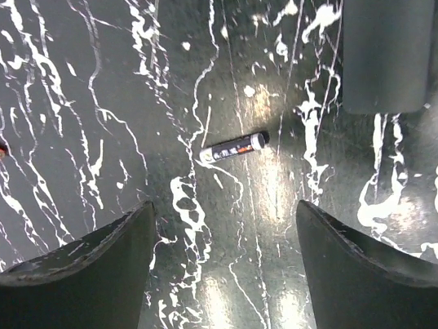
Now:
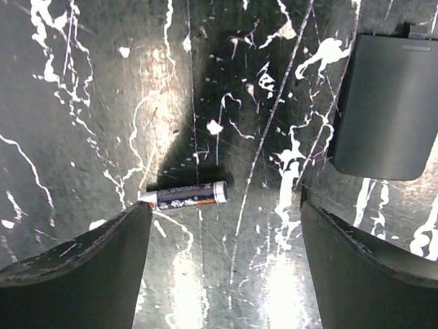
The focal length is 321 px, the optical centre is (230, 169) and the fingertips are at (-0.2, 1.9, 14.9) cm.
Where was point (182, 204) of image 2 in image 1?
[229, 153]
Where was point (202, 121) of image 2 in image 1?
[240, 87]
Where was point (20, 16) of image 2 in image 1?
[127, 35]
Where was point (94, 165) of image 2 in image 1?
[171, 132]
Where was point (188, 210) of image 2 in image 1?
[238, 162]
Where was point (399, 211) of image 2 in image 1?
[415, 147]
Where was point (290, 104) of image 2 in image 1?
[302, 63]
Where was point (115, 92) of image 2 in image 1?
[182, 75]
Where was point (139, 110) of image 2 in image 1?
[197, 86]
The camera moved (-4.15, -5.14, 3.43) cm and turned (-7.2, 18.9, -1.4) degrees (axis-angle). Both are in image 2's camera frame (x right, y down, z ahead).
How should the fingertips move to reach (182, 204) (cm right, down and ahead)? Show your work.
In image 1: (229, 153)
Lens distortion: small
Corrected for the turn = (229, 153) rotated by (7.2, -18.9, 1.4) degrees = (119, 108)
Disparity in y = 108 - 204 = -96 px
Pixels from centre = 108 - 169 = -61 px
Depth = (focal length * move down - pixels from centre * move ahead) / disparity = (321 * (-5.14) - (-61) * 3.43) / (-96) = (-1649.94 - (-209.23)) / (-96) = -1440.71 / (-96) = 15.0 cm
Right of the camera = (x - centre x) * depth / focal length = (182 - 230) * 15.0 / 321 = -2.2 cm
Down from the camera = (y - centre y) * depth / focal length = (204 - 169) * 15.0 / 321 = 1.6 cm
From the fingertips = (right, down, depth) - fingertips = (-2.2, 1.6, 15.0) - (-0.2, 1.9, 14.9) = (-2.0, -0.3, 0.1) cm
Between the fingers? maybe
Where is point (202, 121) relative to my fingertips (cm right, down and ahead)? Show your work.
In image 1: (240, 87)
Lens distortion: small
Corrected for the turn = (240, 87) rotated by (7.2, -18.9, 1.4) degrees = (132, 36)
Disparity in y = 36 - 121 = -85 px
Pixels from centre = 36 - 169 = -133 px
Depth = (focal length * move down - pixels from centre * move ahead) / disparity = (321 * (-5.14) - (-133) * 3.43) / (-85) = (-1649.94 - (-456.19)) / (-85) = -1193.75 / (-85) = 14.0 cm
Right of the camera = (x - centre x) * depth / focal length = (202 - 230) * 14.0 / 321 = -1.2 cm
Down from the camera = (y - centre y) * depth / focal length = (121 - 169) * 14.0 / 321 = -2.1 cm
From the fingertips = (right, down, depth) - fingertips = (-1.2, -2.1, 14.0) - (-0.2, 1.9, 14.9) = (-1.0, -4.0, -0.9) cm
Between the fingers? no
